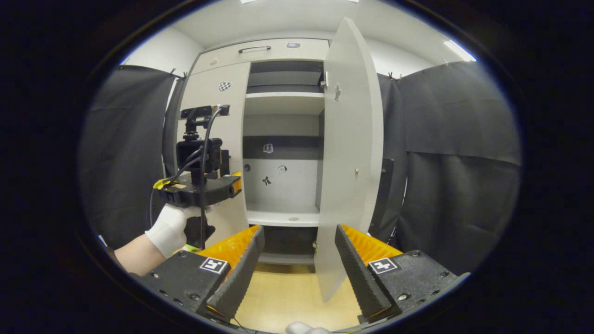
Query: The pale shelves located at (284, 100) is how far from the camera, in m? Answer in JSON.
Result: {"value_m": 0.411}
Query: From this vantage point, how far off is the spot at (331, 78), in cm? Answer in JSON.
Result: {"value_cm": 29.8}
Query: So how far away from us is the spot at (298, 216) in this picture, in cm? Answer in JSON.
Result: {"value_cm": 53.4}
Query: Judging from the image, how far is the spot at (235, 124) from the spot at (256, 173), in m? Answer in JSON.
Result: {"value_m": 0.384}
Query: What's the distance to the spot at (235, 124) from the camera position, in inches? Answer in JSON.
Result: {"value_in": 14.6}
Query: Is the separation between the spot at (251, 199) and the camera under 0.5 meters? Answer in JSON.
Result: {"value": false}
